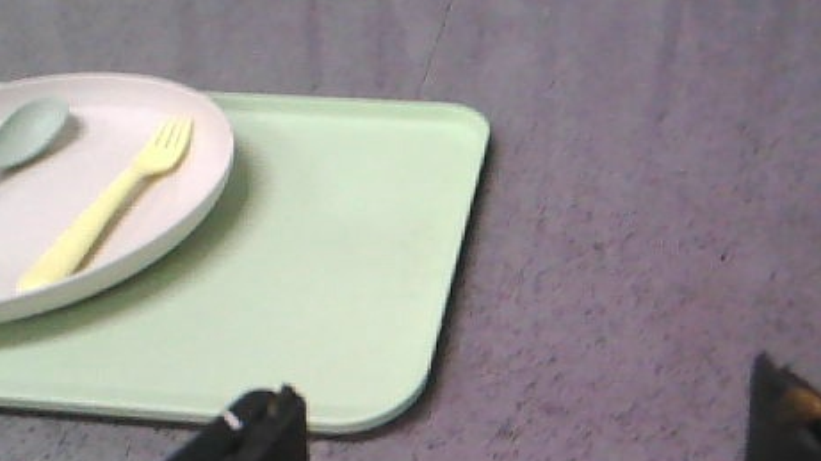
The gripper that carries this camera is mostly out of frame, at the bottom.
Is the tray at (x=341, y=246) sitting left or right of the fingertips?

left

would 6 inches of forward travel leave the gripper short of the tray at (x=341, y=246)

yes

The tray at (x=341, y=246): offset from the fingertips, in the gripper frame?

left 3.6 inches, then down 4.4 inches, then forward 12.8 inches

